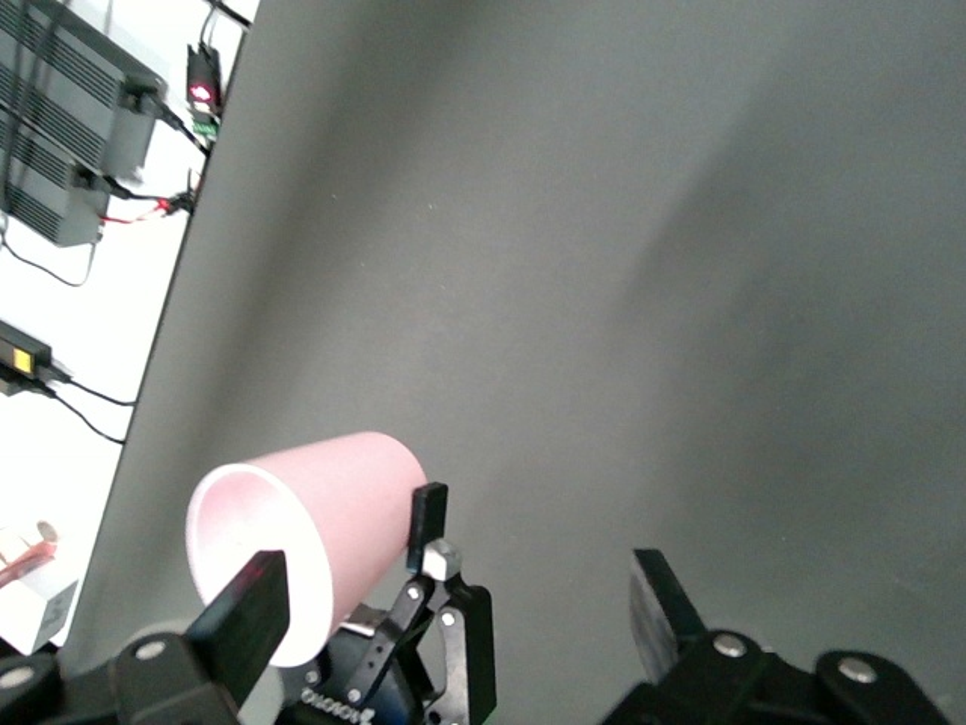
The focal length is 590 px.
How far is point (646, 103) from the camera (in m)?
0.498
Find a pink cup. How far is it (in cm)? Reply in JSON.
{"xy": [329, 502], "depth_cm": 20.1}
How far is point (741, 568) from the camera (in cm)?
62.0
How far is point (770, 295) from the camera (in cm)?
52.1
